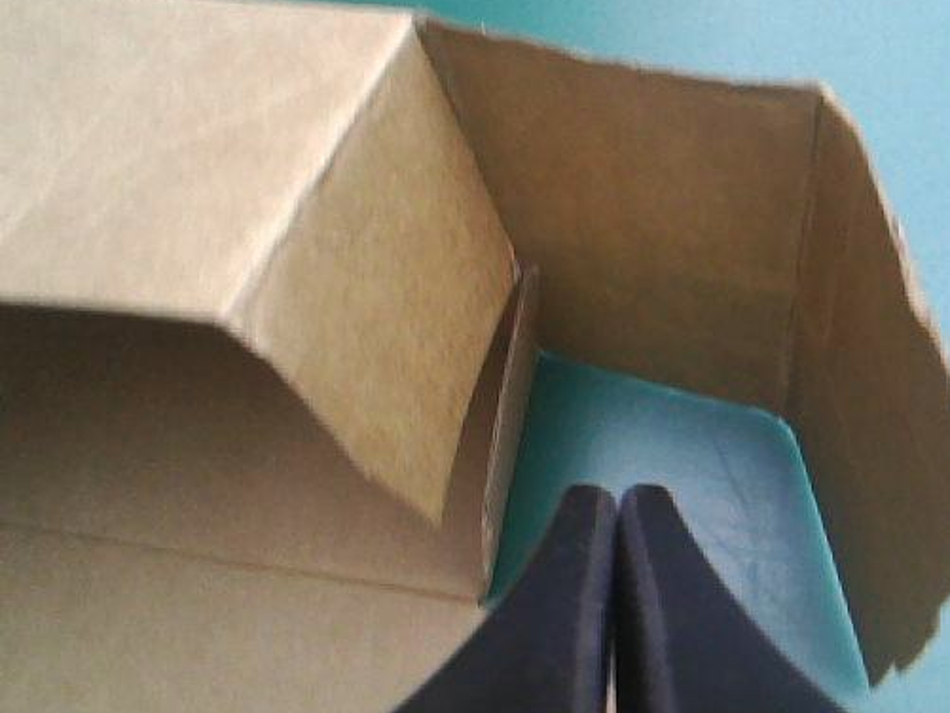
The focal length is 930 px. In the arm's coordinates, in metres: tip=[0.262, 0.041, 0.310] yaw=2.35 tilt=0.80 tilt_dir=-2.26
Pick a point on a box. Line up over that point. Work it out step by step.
Box: at (292, 573)
Spot straight below the gripper: (675, 673)
Error right in the picture ≈ -0.146 m
Error up in the picture ≈ 0.034 m
Picture right, in the arm's axes = (cos(yaw), sin(yaw)) = (cos(2.35), sin(2.35)) = (-0.703, 0.711)
Picture up, in the arm's axes = (-sin(yaw), cos(yaw)) = (-0.711, -0.703)
Move = error right × picture right + error up × picture up = -0.146 × (-0.703, 0.711) + 0.034 × (-0.711, -0.703) = (0.078, -0.128) m
Goal = tip + move = (0.262, 0.041) + (0.078, -0.128) = (0.340, -0.087) m
Distance to move = √(0.078² + (-0.128)²) = 0.150 m
Lined up to begin with (within 0.02 m)? 0.150 ≥ 0.02, so no
